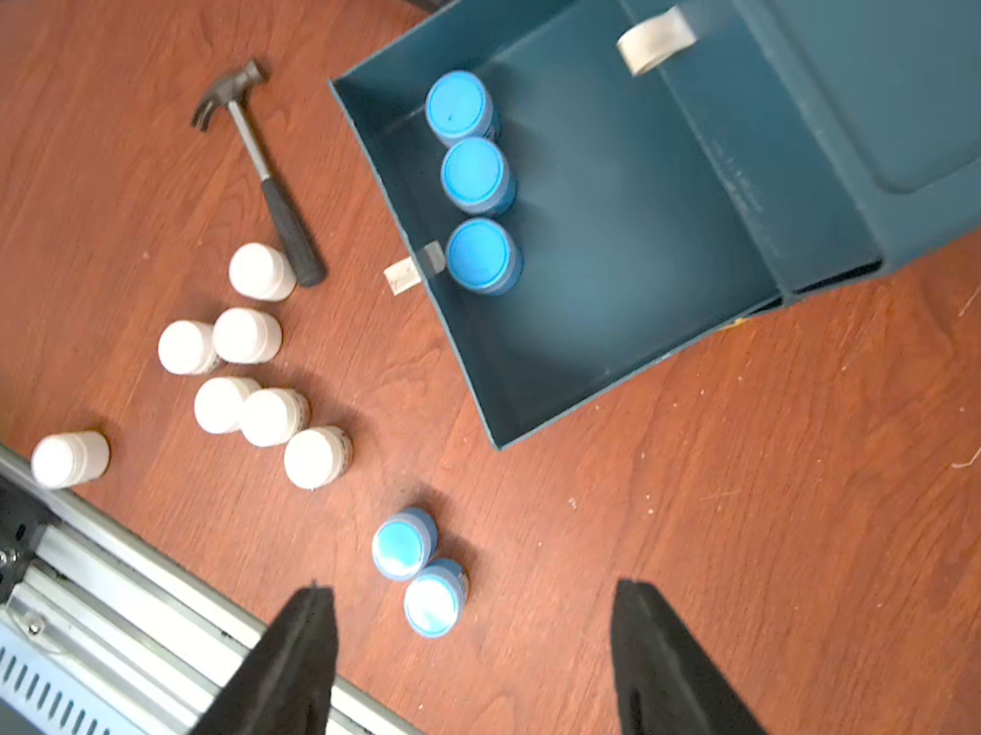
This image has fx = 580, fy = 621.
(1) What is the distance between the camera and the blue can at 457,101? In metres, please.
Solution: 0.295 metres
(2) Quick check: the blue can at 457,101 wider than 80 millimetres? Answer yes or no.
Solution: no
